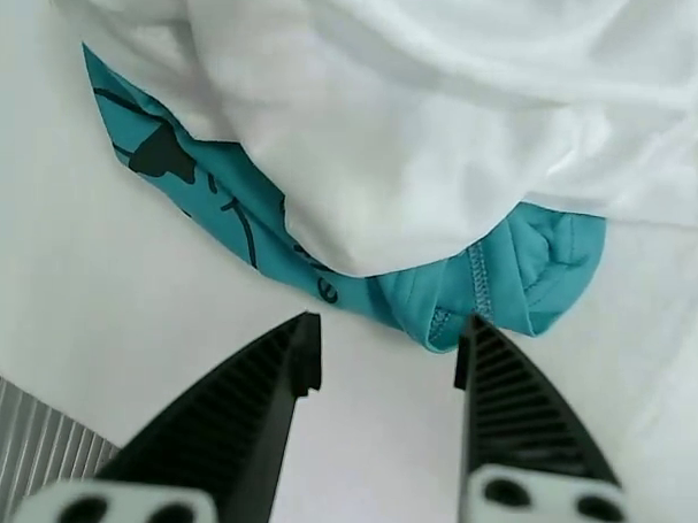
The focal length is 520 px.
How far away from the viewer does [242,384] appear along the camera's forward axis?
103 millimetres

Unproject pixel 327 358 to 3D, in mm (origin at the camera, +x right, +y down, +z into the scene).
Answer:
(-10, 44, 239)

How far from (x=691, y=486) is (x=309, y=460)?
158 mm

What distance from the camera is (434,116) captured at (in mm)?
181

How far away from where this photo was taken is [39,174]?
0.273m

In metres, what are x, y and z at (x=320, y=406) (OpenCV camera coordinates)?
(-0.013, 0.067, 0.242)

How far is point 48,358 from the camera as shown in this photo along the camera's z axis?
28.5 cm

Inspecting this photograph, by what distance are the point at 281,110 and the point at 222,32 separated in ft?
0.100

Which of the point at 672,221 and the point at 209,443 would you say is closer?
the point at 209,443

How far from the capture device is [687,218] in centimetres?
19.1

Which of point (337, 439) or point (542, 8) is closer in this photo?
point (542, 8)

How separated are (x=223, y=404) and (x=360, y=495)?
0.168 metres

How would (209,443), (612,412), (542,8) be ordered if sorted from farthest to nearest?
1. (612,412)
2. (542,8)
3. (209,443)

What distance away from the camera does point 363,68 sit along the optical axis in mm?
180

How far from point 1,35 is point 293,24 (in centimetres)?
19.8

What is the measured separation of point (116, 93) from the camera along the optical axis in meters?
0.223

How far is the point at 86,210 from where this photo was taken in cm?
26.7
